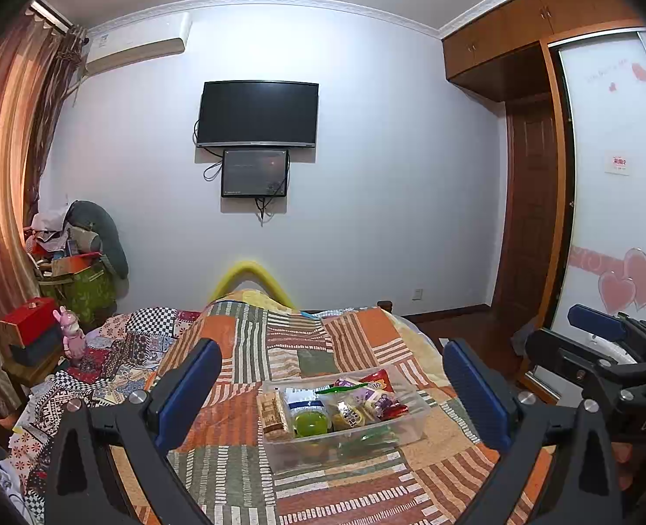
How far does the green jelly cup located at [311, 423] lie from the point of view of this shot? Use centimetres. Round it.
It's about 33 cm away.
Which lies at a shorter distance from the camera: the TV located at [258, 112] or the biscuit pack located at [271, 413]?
The biscuit pack, I think.
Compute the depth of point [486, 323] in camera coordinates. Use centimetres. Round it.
About 199 cm.
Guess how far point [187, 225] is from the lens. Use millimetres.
Approximately 1514 mm.
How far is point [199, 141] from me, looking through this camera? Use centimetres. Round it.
135 cm, roughly.
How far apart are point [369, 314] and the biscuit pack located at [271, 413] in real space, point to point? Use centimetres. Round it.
approx 64 cm
